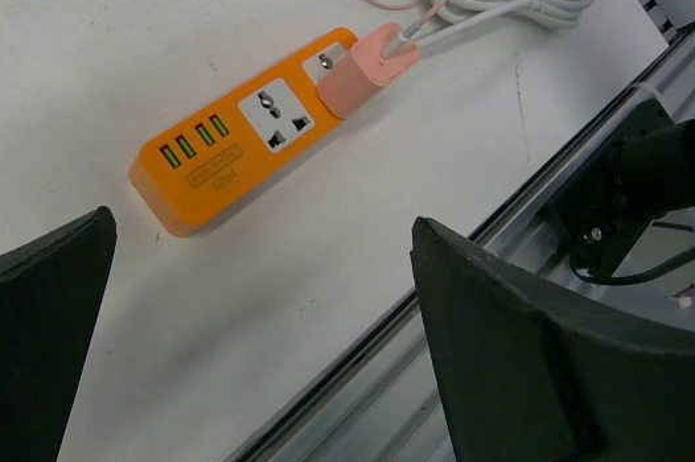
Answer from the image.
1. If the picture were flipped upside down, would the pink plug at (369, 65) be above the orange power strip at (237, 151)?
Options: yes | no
no
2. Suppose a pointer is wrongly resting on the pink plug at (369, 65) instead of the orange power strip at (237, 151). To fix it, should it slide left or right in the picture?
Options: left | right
left
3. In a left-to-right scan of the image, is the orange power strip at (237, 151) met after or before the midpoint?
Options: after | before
before
